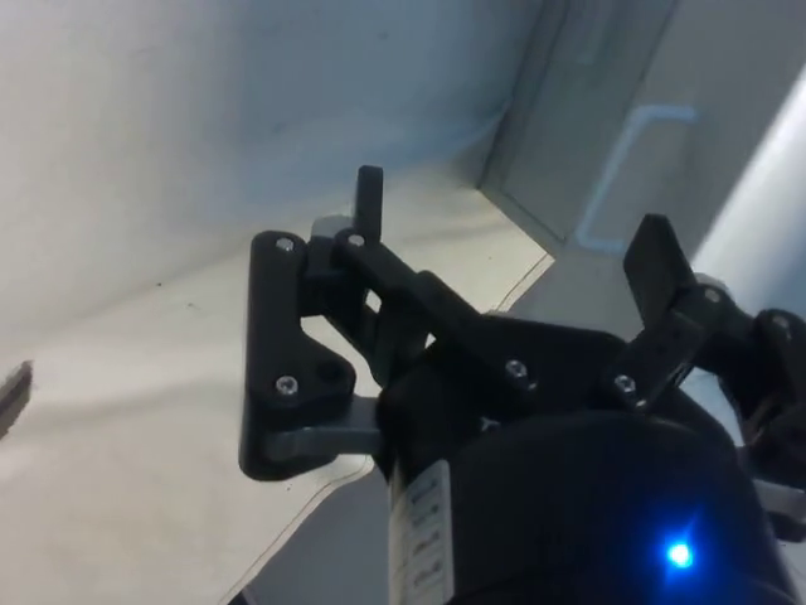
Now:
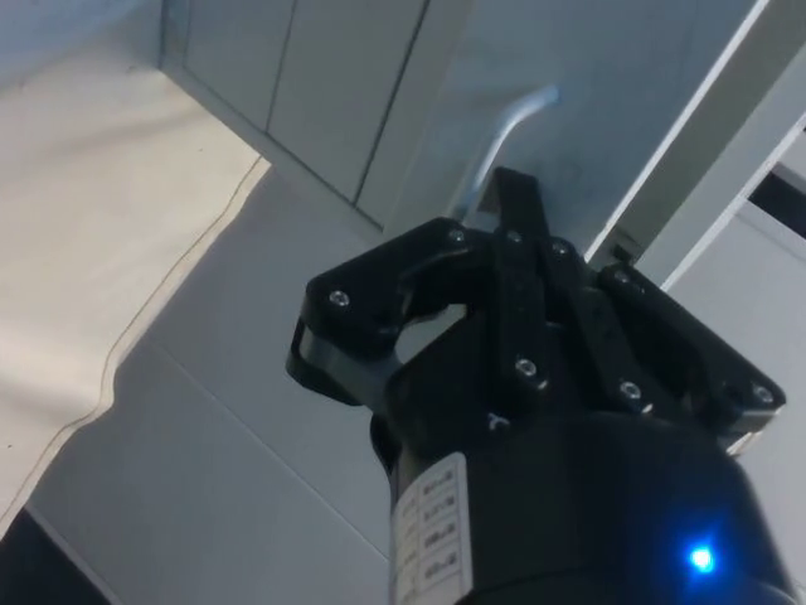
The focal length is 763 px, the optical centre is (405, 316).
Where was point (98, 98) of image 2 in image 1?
[433, 207]
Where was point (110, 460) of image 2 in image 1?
[319, 547]
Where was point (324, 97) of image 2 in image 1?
[625, 214]
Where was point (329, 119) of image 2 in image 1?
[627, 231]
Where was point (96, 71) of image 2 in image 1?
[437, 185]
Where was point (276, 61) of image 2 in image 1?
[586, 184]
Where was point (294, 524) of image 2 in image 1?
out of view
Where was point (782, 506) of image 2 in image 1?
out of view
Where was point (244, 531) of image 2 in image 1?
out of view
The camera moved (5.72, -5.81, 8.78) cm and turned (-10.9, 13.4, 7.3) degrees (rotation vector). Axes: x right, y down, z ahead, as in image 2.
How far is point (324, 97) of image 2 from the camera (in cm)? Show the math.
Match in image 1: (625, 214)
Lens distortion: small
Without the rotation = (625, 214) rotated by (10.9, -13.4, -7.3) degrees = (422, 51)
Disparity in x = 422 − 324 = 98 px
Pixels from centre = 422 − 405 = 17 px
Depth = (focal length × move right − pixels from centre × move ahead) ÷ disparity = (763 × 5.72 − 17 × 8.78) ÷ 98 = (4364.36 − 149.26) ÷ 98 = 4215.1 ÷ 98 = 43.0 cm
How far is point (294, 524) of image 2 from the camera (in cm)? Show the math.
Match in image 1: out of view, so can't triangulate
Depth ≈ 131.7 cm
